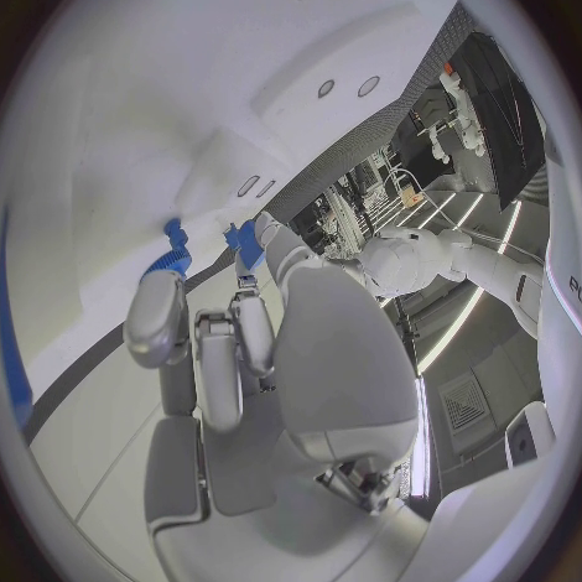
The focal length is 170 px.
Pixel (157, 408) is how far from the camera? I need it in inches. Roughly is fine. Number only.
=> 35
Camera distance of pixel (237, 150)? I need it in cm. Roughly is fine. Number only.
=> 9
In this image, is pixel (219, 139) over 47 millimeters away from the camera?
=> yes
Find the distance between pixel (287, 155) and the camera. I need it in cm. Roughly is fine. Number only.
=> 14
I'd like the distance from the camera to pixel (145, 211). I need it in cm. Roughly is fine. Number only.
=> 7
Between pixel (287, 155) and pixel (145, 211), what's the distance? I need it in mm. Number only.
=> 124
